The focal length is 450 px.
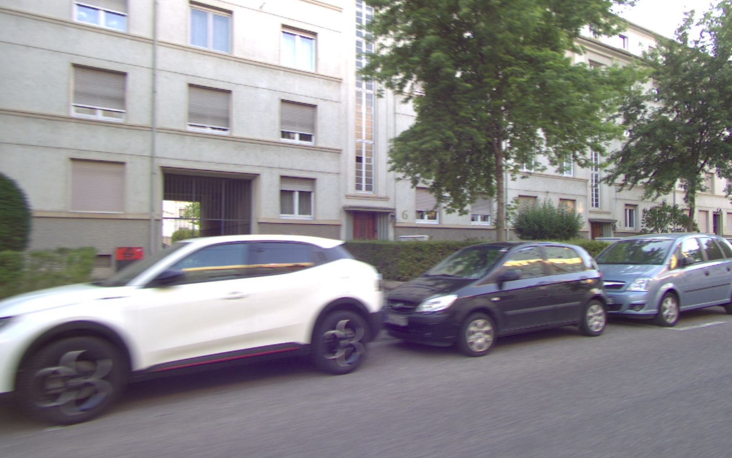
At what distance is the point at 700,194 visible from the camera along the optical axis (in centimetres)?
3626

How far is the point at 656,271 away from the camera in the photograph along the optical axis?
309 inches

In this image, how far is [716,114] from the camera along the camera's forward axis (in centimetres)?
1562

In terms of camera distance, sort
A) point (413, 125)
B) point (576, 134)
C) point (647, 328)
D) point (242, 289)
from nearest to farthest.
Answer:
1. point (242, 289)
2. point (647, 328)
3. point (413, 125)
4. point (576, 134)

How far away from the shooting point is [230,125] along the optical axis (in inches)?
672

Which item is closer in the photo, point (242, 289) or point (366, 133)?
point (242, 289)

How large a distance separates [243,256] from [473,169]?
37.5 ft

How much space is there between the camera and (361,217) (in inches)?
818

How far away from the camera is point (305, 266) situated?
4.95m

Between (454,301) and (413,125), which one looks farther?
(413,125)

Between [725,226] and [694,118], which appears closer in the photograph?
[694,118]

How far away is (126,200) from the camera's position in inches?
599

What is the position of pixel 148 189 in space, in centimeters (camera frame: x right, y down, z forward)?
(-763, -131, 1554)

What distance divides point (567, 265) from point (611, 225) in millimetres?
26097

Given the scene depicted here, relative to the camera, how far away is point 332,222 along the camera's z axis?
19.2 meters

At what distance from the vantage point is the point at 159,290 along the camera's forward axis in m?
4.04

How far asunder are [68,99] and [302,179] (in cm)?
852

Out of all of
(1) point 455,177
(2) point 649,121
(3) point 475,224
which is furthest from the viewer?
(3) point 475,224

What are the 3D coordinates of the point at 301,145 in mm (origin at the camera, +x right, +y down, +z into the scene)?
(-2709, -3310, 18510)

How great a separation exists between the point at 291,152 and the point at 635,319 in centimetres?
1372

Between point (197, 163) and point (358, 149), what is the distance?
334 inches

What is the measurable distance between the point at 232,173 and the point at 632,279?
14077 mm

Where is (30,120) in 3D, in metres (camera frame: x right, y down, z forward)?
(-10.52, -3.27, 13.85)
